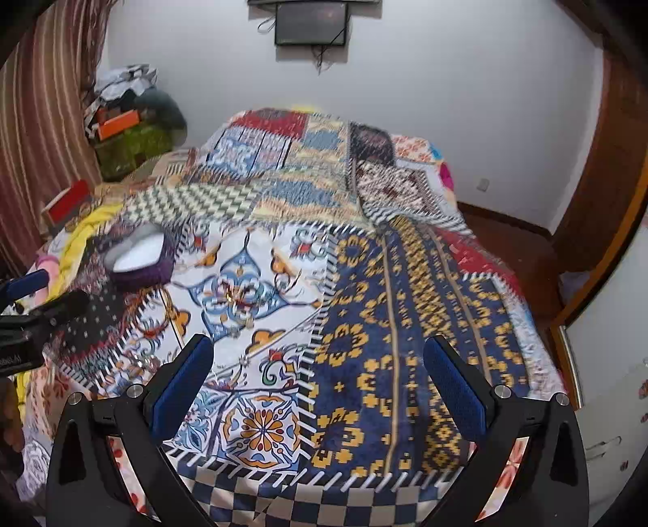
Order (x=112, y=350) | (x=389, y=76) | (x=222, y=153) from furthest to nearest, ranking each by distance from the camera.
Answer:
(x=389, y=76), (x=222, y=153), (x=112, y=350)

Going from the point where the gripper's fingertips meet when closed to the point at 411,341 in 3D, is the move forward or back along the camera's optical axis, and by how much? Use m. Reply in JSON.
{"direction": "forward", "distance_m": 0.034}

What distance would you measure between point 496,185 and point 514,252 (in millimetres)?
489

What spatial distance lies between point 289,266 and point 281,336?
0.084m

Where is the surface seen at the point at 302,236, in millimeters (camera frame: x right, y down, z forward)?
(-16, -38, 297)

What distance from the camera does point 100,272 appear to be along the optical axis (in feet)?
0.847

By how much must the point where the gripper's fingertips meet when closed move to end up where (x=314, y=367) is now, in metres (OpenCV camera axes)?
(-0.002, 0.034, 0.038)

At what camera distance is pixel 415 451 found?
0.346 ft

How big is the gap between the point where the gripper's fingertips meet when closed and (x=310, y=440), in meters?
0.075

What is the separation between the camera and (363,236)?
30.0 centimetres

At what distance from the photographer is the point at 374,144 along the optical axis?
68.2 cm

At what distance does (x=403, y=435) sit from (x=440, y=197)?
24.25 inches

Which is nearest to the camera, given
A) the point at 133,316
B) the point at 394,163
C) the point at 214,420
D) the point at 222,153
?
the point at 214,420

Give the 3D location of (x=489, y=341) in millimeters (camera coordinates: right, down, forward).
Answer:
(137, 57, 156)

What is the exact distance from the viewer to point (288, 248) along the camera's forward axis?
0.950 ft

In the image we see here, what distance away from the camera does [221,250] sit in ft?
0.932

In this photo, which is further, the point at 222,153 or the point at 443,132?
the point at 443,132

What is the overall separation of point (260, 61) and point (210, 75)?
13.95 inches

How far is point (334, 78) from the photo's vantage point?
3.706 feet

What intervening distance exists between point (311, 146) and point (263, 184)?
33.7 centimetres

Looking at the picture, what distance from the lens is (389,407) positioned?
0.128 metres

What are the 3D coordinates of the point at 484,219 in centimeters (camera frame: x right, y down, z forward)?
(124.6, -35.5, 152.1)

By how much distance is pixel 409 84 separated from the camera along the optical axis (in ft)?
3.494

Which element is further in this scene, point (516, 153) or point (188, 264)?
point (516, 153)

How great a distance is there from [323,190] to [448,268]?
28.3 cm

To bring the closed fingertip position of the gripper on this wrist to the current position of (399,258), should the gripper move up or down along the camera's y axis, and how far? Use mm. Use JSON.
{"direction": "up", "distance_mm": 47}

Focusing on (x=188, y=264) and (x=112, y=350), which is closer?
(x=112, y=350)
